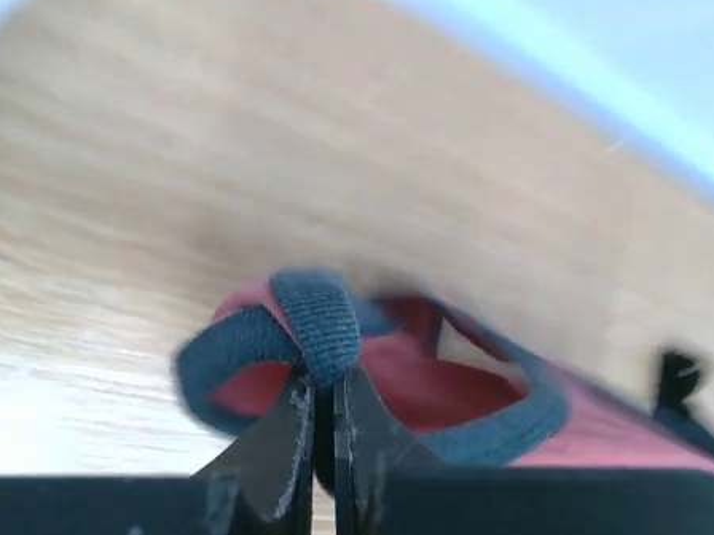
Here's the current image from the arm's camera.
When the spot at (630,26) and the spot at (141,153) are compared by camera distance, the farther is the spot at (630,26).
From the camera's viewpoint, the closer of the spot at (584,253) and the spot at (168,330) is the spot at (168,330).
The distance between the lens and the spot at (184,448) is 36 centimeters.
Of the spot at (678,247) and the spot at (413,35), the camera is farther from the spot at (678,247).
